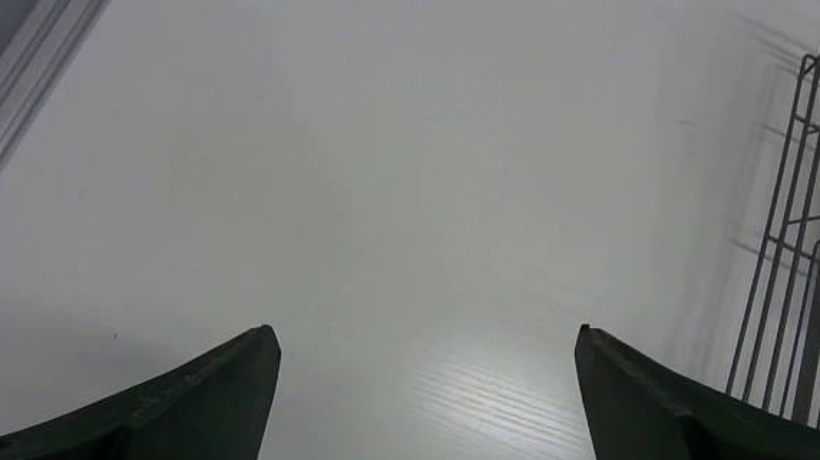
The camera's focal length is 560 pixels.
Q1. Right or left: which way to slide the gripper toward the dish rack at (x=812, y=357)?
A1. right

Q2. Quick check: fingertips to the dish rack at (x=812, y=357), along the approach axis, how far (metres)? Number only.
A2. 0.072

